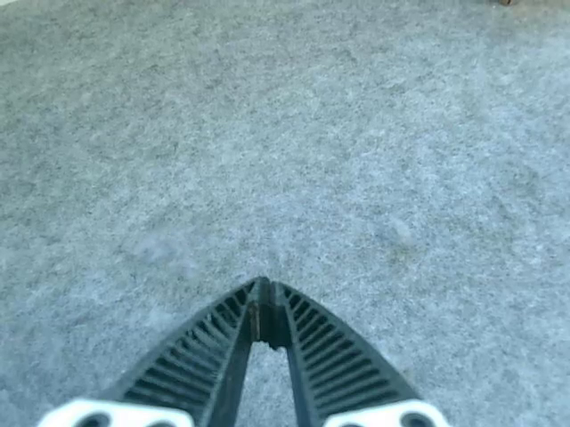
What's the distance between pixel (305, 62) and pixel (151, 47) in metres? Reply in plain English.
approx 0.113 meters
Is it the case that pixel (151, 47) lies farther from the camera than pixel (481, 126)? True or false?
True
Give the depth of pixel (319, 356) relative to the camera. In metres, please. Reply in plain English.
I'd estimate 0.090 meters.
Depth check: which is nearer the camera, pixel (305, 62) or pixel (236, 261)? Reply in plain English.
Pixel (236, 261) is closest.
Please compare pixel (211, 189) and pixel (22, 132) and say which is nearer to the camera. Reply in plain English.
Pixel (211, 189) is closer to the camera.
